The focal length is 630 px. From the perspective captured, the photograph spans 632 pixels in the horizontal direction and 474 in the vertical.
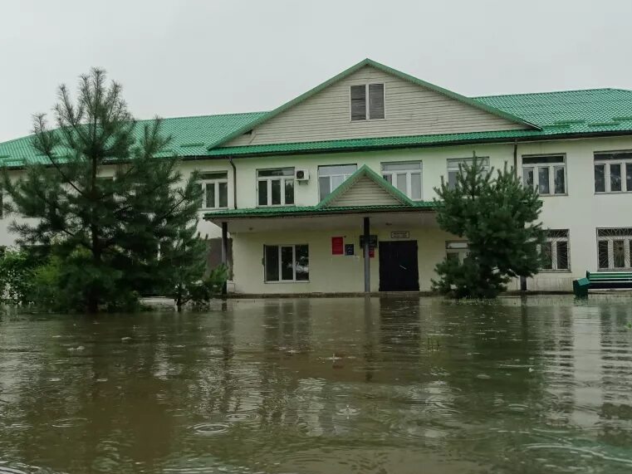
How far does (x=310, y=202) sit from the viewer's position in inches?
1104

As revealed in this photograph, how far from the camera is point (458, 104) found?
27.9m

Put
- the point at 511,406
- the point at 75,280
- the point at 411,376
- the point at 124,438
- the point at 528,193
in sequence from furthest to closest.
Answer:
the point at 528,193
the point at 75,280
the point at 411,376
the point at 511,406
the point at 124,438

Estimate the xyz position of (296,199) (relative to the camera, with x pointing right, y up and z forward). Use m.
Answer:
(-0.85, 1.65, 28.18)

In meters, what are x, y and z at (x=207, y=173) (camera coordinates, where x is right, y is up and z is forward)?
(-5.01, 2.90, 29.14)

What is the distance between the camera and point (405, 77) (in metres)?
27.9

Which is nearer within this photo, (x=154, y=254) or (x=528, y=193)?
(x=154, y=254)

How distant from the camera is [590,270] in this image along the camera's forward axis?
84.2 feet

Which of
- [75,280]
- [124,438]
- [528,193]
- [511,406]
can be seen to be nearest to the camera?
[124,438]

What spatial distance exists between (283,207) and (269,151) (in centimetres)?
252

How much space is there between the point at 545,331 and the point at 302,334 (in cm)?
313

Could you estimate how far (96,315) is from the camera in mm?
13890

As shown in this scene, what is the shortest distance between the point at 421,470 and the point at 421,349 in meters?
4.08

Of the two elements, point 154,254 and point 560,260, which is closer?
point 154,254

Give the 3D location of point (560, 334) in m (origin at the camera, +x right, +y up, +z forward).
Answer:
(2.98, -1.20, 7.86)

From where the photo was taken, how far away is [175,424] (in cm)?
320

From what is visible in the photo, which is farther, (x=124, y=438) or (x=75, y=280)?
(x=75, y=280)

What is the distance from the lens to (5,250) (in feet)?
58.2

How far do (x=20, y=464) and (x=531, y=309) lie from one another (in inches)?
498

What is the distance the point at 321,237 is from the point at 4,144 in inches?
745

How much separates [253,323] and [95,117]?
21.5 feet

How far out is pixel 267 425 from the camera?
315cm

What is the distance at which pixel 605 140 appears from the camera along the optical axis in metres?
26.2
